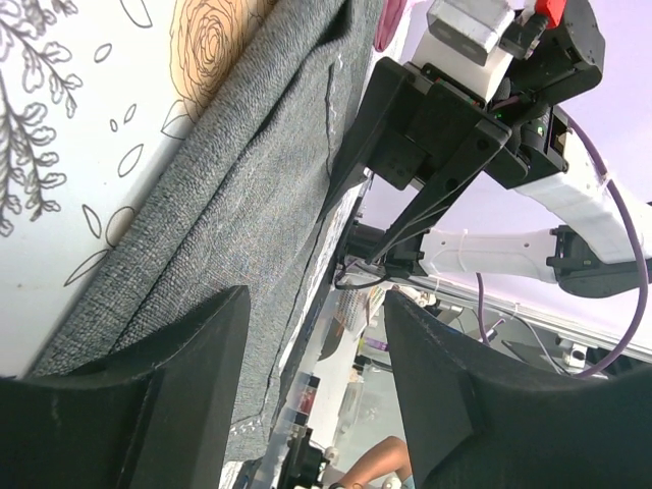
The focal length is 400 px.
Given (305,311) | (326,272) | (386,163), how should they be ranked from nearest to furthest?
(386,163)
(305,311)
(326,272)

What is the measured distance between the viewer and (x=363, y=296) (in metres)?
1.193

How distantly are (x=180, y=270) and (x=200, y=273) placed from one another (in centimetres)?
1.3

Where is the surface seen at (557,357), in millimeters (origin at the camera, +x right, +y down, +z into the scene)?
(651, 295, 1073)

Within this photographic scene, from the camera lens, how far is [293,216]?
0.219m

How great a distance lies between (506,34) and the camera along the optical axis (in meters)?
0.217

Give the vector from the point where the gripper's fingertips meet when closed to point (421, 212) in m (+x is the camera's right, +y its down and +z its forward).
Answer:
(0.074, -0.043, 0.132)

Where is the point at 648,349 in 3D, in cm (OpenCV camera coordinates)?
(69.0, 21.2, 82.4)

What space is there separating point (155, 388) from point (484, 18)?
9.34 inches

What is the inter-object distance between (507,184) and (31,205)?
0.385m

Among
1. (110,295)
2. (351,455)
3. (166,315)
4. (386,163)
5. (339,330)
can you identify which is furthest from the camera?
(351,455)

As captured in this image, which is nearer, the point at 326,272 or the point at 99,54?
the point at 99,54

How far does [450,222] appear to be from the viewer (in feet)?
3.005

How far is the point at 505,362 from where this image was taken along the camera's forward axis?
0.080 metres

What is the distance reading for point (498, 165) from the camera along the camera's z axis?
0.355 m

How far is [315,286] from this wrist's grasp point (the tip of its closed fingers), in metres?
0.325

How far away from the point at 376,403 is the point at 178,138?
10.624ft

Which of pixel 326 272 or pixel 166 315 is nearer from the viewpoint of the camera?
pixel 166 315

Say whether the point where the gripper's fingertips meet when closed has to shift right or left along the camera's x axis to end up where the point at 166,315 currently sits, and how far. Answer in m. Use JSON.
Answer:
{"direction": "left", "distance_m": 0.039}

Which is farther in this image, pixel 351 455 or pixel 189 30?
pixel 351 455

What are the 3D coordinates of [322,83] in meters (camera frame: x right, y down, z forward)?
(0.002, -0.074, 0.177)

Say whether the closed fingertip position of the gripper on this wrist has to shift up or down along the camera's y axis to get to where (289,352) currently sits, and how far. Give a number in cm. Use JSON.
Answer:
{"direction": "down", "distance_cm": 9.4}

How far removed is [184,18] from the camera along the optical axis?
0.085 meters

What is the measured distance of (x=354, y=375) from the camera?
10.350 ft

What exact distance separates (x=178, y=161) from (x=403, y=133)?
24.0 cm

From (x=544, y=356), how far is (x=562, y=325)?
0.541 feet

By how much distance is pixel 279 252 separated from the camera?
0.696ft
